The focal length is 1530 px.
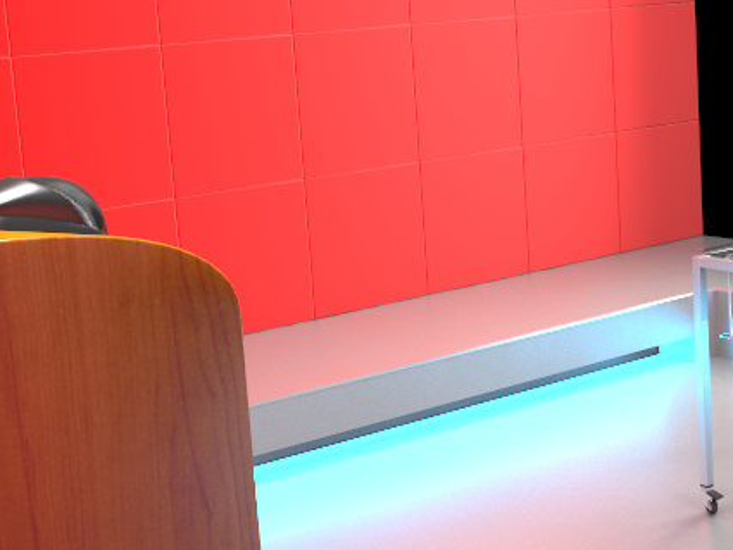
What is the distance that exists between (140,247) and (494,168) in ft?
16.7

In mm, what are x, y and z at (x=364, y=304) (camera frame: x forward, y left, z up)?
(5534, 5, -105)

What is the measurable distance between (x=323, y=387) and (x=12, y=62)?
1.36 meters

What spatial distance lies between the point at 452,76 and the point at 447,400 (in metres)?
1.43

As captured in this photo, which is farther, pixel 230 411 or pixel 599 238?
pixel 599 238

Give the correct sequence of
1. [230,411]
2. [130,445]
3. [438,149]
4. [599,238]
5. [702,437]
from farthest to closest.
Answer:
[599,238] → [438,149] → [702,437] → [230,411] → [130,445]

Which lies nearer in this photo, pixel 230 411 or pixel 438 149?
pixel 230 411

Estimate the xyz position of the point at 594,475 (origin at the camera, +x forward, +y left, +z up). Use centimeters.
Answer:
(430, -64, -56)

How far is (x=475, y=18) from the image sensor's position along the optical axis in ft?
18.6

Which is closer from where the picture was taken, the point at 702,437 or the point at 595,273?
the point at 702,437

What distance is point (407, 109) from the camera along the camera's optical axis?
18.2 feet

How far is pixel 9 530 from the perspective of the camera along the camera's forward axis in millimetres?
703

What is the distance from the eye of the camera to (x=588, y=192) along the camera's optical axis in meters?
6.11

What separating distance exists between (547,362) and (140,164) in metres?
1.47

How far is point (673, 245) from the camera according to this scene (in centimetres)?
633

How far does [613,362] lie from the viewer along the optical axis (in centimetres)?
545

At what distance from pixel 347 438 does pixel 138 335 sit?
4082mm

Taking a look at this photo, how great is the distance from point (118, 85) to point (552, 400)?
1.75 metres

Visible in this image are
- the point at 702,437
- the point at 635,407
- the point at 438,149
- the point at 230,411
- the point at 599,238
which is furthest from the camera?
the point at 599,238

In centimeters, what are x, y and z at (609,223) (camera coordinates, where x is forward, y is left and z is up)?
(619, -99, 21)

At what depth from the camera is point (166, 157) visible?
5018mm

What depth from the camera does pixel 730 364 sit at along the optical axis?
211 inches

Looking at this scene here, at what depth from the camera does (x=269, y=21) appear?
17.0ft
